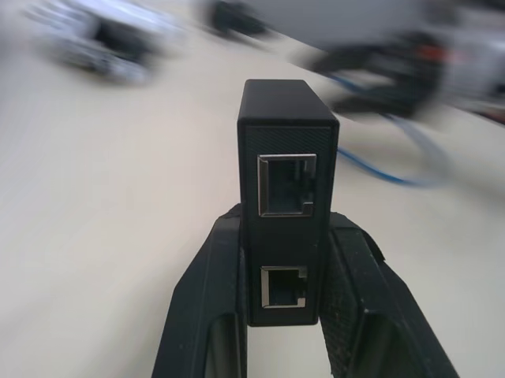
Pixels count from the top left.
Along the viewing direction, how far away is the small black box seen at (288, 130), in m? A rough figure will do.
0.07 m.
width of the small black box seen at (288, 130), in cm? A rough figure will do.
2 cm.
